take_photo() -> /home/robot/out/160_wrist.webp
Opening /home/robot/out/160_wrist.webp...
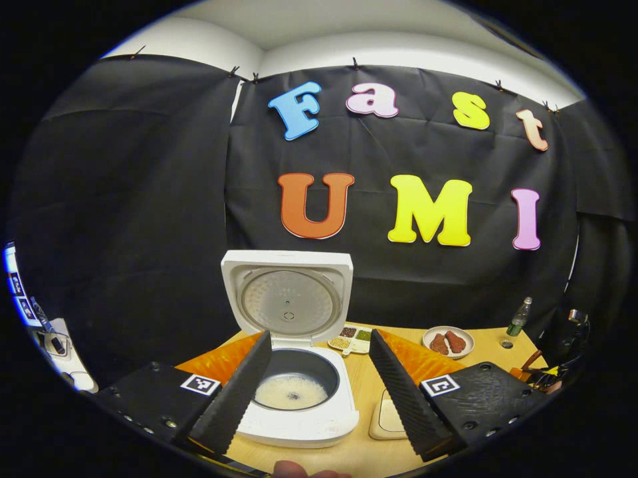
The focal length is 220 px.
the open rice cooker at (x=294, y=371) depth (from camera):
15.6 inches
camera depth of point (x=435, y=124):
24.9 inches
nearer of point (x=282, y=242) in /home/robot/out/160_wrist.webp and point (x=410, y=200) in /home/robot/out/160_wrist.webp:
point (x=410, y=200) in /home/robot/out/160_wrist.webp
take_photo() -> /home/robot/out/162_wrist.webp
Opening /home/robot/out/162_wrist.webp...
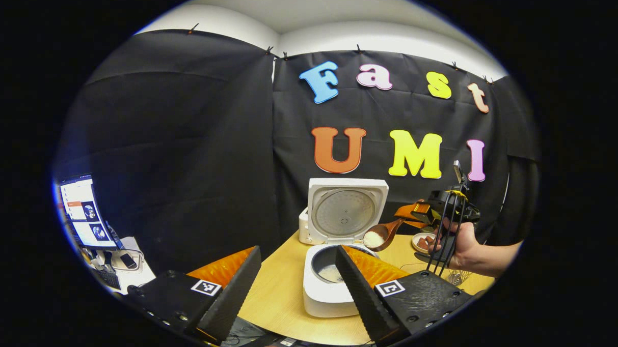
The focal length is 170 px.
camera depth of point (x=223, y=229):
28.8 inches
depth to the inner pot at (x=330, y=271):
17.1 inches
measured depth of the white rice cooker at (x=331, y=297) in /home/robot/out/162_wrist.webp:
9.9 inches
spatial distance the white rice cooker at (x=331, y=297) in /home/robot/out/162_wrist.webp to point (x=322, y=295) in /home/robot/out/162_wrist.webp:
0.9 inches
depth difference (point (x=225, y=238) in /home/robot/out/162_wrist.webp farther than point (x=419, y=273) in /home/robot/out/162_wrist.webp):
26.5 inches
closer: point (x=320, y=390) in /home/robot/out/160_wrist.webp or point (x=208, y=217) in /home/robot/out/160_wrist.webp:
point (x=320, y=390) in /home/robot/out/160_wrist.webp
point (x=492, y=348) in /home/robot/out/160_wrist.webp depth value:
16.6 inches
